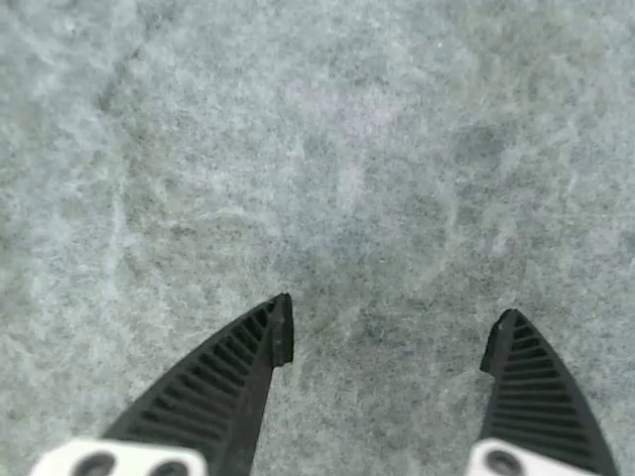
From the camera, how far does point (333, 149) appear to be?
0.470ft

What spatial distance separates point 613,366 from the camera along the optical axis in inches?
6.01

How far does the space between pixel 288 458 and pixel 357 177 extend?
92 mm

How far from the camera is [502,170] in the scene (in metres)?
0.148

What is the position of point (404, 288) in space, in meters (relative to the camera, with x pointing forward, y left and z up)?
(0.146, -0.030, -0.017)

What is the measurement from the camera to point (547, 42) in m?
0.148

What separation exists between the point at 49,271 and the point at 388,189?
0.108 meters

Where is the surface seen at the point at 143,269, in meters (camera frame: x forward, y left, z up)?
(0.140, 0.053, -0.011)

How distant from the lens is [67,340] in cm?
13.8

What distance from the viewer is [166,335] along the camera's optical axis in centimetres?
14.1

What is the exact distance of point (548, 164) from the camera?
149mm

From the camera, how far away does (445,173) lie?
14.6 centimetres

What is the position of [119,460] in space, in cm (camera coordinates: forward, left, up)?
(7.1, 3.0, -3.6)

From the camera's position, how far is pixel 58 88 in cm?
13.6

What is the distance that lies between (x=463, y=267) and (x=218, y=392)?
0.300 feet

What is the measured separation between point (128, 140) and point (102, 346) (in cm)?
6.4

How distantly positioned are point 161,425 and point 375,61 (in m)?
0.119

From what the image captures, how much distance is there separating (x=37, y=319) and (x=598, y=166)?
0.186 m
